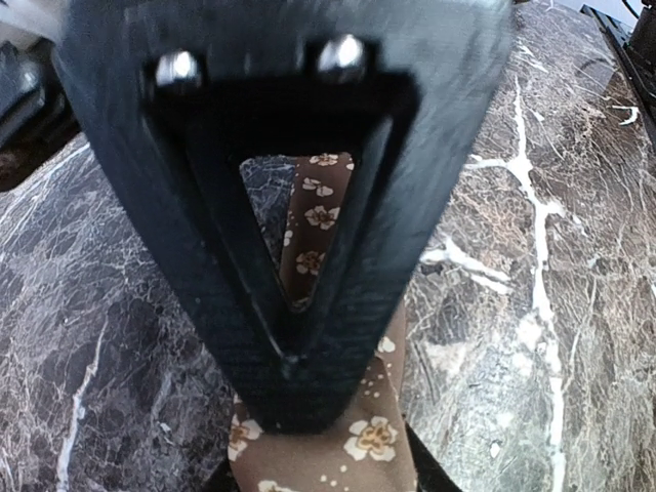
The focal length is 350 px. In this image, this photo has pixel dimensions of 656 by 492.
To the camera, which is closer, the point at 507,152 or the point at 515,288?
the point at 515,288

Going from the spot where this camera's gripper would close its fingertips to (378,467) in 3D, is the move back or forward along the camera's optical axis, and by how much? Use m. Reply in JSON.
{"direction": "back", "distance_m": 0.033}

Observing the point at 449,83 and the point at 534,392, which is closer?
the point at 449,83

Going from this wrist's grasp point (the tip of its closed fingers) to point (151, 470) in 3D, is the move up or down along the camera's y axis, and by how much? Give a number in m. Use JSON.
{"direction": "down", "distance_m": 0.018}

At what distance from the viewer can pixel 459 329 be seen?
112 millimetres

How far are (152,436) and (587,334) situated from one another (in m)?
0.163

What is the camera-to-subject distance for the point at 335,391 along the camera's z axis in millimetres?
61

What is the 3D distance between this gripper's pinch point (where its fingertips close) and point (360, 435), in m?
0.034

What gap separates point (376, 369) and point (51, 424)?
0.398ft

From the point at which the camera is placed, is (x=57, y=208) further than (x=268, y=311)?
Yes

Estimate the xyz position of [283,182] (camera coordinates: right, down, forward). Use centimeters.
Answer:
(-1.5, -2.8, 14.9)

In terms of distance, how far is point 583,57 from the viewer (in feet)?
0.756

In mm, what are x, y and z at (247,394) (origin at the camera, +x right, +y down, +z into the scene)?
(-13, 27, 61)

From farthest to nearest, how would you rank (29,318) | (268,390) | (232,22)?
(29,318) → (268,390) → (232,22)

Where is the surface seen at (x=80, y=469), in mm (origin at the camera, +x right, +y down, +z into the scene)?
(-84, 78, 86)

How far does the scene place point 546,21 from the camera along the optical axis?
0.275 metres

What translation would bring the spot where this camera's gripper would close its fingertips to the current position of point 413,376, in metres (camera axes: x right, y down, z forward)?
(0.028, -0.013, 0.013)

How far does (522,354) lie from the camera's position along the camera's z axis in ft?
0.347

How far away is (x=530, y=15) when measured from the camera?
0.908ft

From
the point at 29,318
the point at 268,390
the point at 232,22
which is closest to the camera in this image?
the point at 232,22

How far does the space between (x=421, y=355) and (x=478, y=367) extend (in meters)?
0.020

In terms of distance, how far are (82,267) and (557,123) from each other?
0.267m

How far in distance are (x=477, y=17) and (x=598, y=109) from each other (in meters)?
0.245

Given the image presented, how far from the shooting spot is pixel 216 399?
4.05 inches

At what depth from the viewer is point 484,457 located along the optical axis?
89 mm

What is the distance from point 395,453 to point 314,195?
0.326ft

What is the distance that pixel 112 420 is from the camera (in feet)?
0.318
